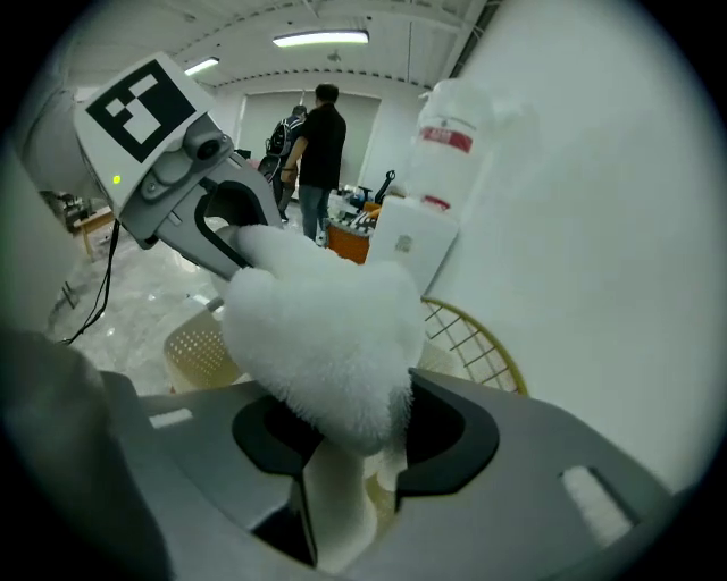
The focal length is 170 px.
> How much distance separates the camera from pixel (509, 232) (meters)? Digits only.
0.29
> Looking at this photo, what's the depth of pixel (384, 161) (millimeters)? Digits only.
2756
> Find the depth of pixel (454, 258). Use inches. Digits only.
21
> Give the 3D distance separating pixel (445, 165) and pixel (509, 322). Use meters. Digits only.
0.51
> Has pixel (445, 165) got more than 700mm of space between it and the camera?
no
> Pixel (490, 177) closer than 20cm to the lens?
no
